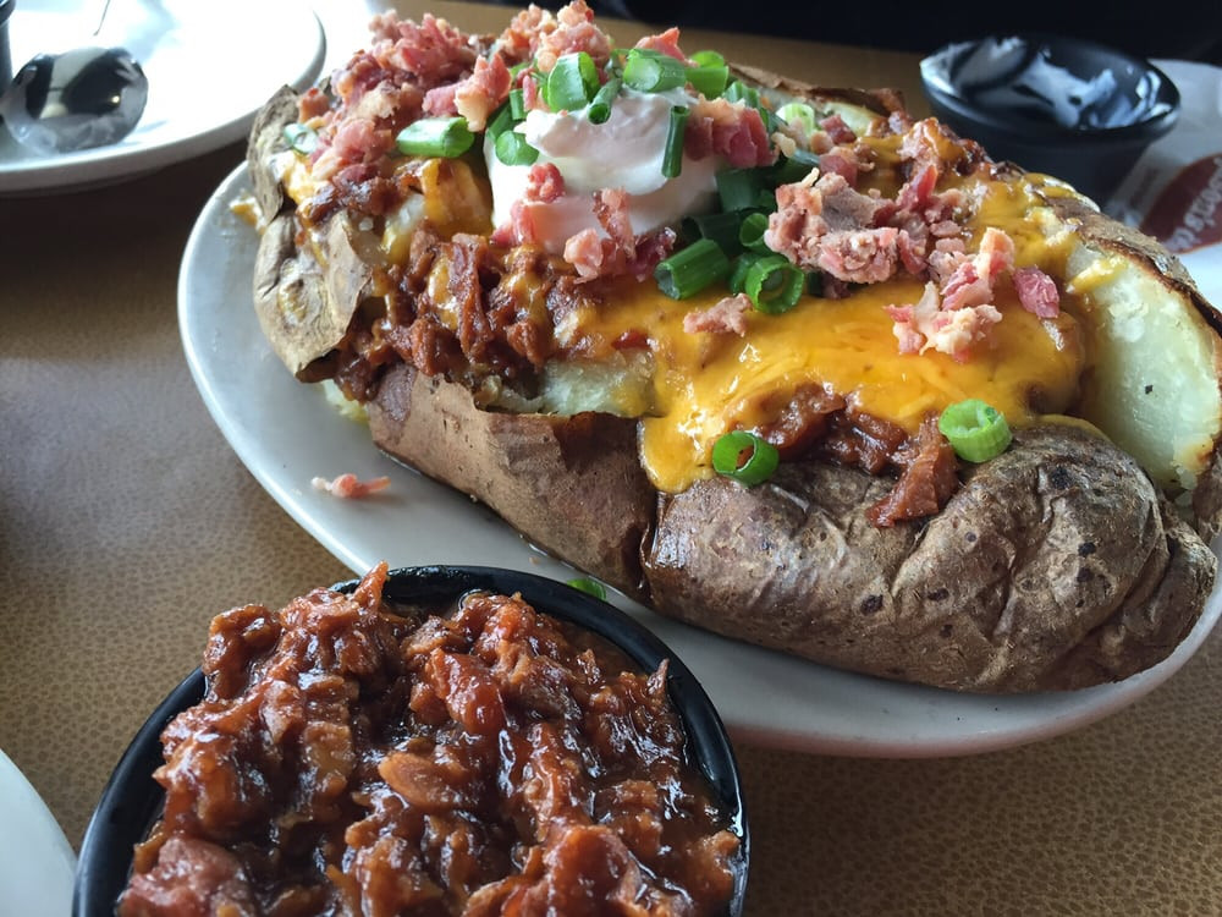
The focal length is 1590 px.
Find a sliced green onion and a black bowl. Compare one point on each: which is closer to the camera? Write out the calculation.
Sliced green onion: pixel (975, 429), depth ≈ 23.3 cm
Black bowl: pixel (1052, 104), depth ≈ 39.3 cm
Compare the depths: 23.3 < 39.3
Closer to the camera: sliced green onion
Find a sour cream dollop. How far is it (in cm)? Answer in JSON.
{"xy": [604, 169], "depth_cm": 26.2}
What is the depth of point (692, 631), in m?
0.252
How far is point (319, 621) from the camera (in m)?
0.207
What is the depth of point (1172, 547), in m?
0.236
